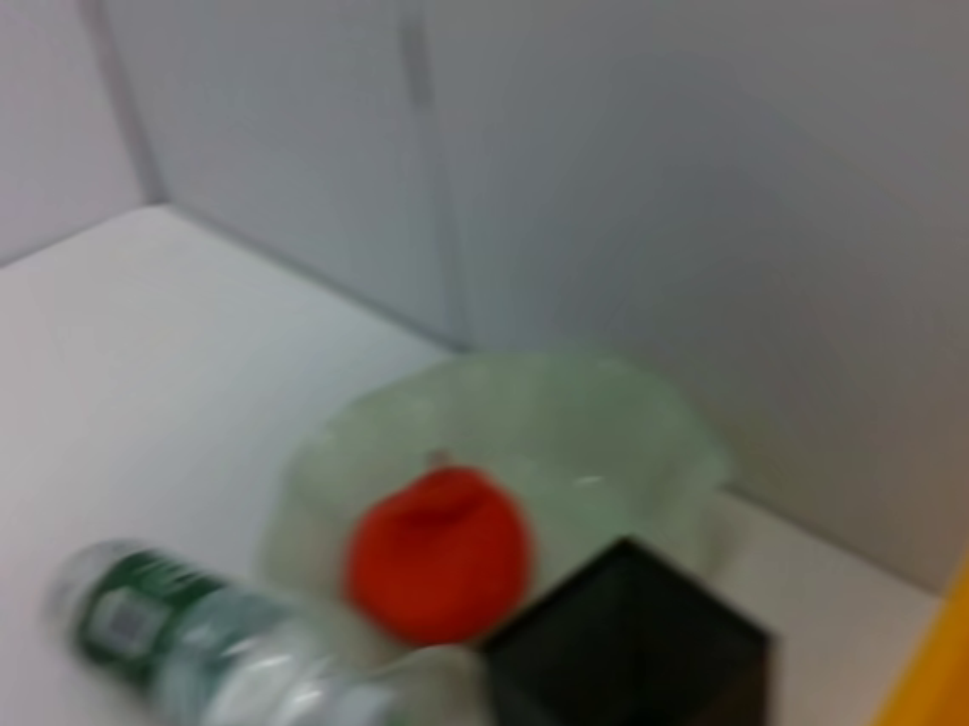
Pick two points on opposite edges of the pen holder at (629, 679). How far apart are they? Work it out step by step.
Physical span ≈ 9.4 cm
Edges: (487, 678), (770, 678)
Apparent span = 770 - 487 = 283 px
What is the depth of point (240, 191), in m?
0.789
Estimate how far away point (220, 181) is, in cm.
80.6
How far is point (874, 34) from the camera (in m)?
0.360
